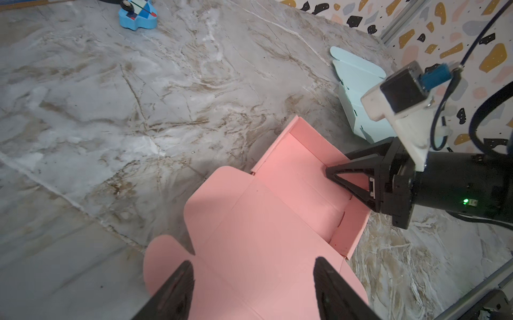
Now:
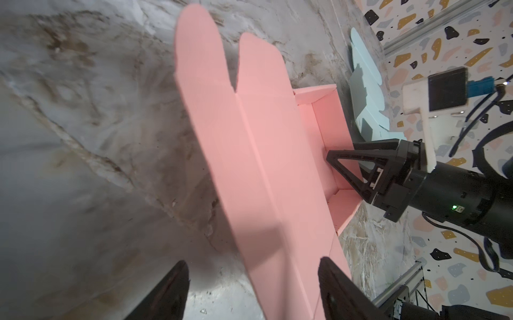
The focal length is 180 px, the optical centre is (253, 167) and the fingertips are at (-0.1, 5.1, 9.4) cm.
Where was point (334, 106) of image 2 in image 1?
[310, 132]
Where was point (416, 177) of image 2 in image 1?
[401, 183]
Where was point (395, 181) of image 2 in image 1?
[387, 189]
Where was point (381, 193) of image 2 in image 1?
[382, 201]
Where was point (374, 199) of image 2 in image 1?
[380, 207]
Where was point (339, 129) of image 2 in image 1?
[327, 149]
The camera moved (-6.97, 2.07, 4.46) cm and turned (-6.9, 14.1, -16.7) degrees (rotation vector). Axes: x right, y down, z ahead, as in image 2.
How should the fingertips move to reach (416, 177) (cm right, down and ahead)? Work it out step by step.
Same point in image 1: (401, 183)
Lens distortion: small
With the camera's turn undone = (401, 183) rotated by (6.9, -14.1, 16.7) degrees = (331, 190)
Shift in x = 331 - 416 = -85 px
Pixels from centre = 331 - 253 = 78 px
Depth = (focal length × move right - pixels from centre × move ahead) / shift = (180 × (-6.97) - 78 × 4.46) / (-85) = (-1254.6 - 347.88) / (-85) = -1602.48 / (-85) = 18.9 cm
Right of the camera = (x - centre x) × depth / focal length = (416 - 253) × 18.9 / 180 = 17.1 cm
Down from the camera = (y - centre y) × depth / focal length = (177 - 167) × 18.9 / 180 = 1.1 cm
Offset = (right, down, depth) - fingertips = (17.1, 1.1, 18.9) - (-0.1, 5.1, 9.4) = (17.2, -4.0, 9.5) cm
If I closed now, would that point be between the fingertips? no
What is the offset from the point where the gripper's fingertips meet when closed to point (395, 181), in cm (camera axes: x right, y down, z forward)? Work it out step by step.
Same point in image 1: (387, 189)
Lens distortion: small
With the camera's turn undone = (387, 189) rotated by (6.9, -14.1, 16.7) degrees = (320, 192)
Shift in x = 320 - 395 = -75 px
Pixels from centre = 320 - 253 = 67 px
Depth = (focal length × move right - pixels from centre × move ahead) / shift = (180 × (-6.97) - 67 × 4.46) / (-75) = (-1254.6 - 298.82) / (-75) = -1553.42 / (-75) = 20.7 cm
Right of the camera ≈ 16.4 cm
Down from the camera ≈ 1.4 cm
Offset = (right, down, depth) - fingertips = (16.4, 1.4, 20.7) - (-0.1, 5.1, 9.4) = (16.5, -3.7, 11.3) cm
If I closed now, would that point be between the fingertips? no
